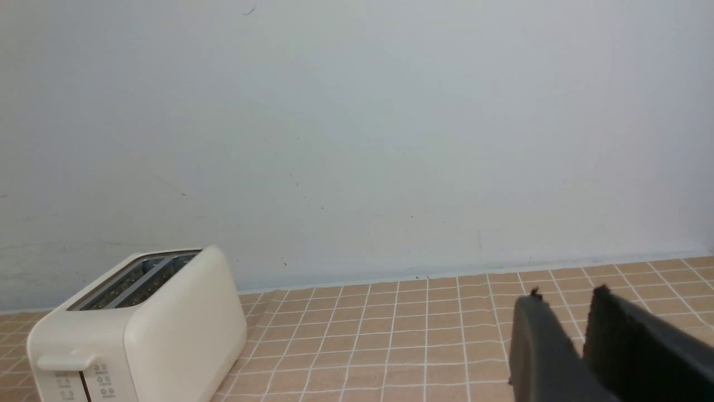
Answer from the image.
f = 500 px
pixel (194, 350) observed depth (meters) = 0.561
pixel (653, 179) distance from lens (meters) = 0.786
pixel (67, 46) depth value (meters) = 0.798
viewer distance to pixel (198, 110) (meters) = 0.814
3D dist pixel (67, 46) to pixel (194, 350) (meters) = 0.551
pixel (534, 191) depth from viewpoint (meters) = 0.808
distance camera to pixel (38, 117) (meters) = 0.841
